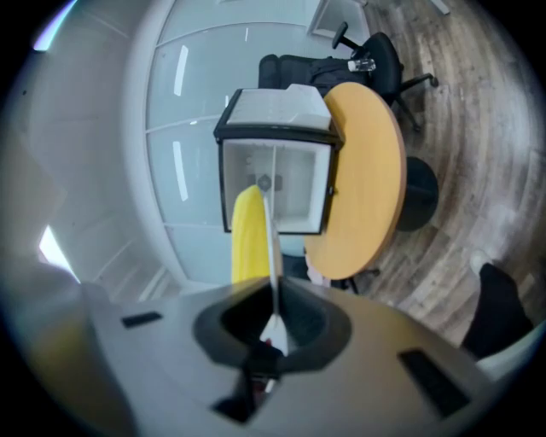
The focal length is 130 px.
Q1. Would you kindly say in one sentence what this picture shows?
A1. It shows a gripper with a yellow object in front of a white, dark-rimmed container on a wooden table in an office-like room.

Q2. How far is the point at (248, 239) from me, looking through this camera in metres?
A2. ~0.129 m

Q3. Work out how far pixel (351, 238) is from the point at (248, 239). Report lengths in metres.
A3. ~0.376 m

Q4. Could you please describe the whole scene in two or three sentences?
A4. This is a sideways, wide-angle view of an office-like room with a wood-look floor, frosted glass panels and black chairs around a rounded wooden table. A white container with a dark rim sits on the table, and a long yellow object is at the gripper in front of it. Part of a person's leg in dark clothing is visible at the lower right.

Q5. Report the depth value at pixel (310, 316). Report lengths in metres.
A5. ~0.064 m

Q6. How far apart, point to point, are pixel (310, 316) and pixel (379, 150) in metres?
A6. ~0.376 m

